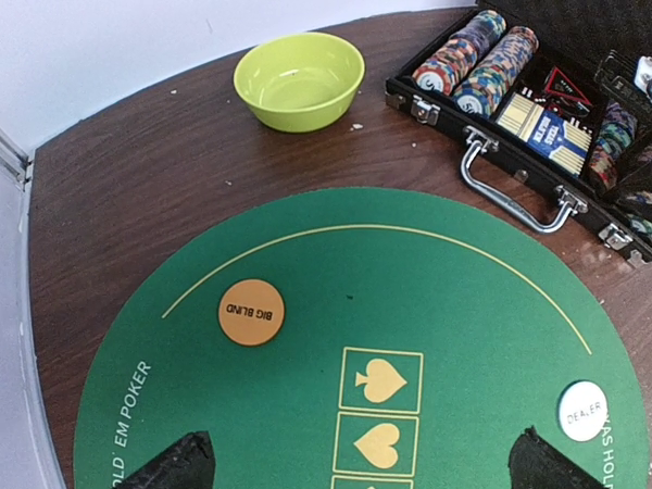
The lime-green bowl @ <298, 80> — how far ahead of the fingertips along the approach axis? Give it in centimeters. 30.7cm.
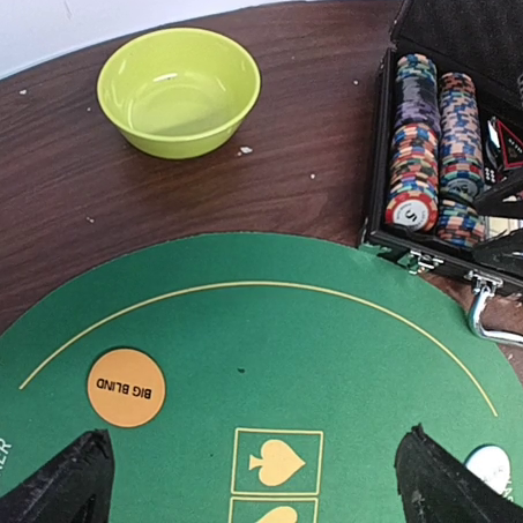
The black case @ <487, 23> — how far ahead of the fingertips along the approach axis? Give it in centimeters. 27.8cm.
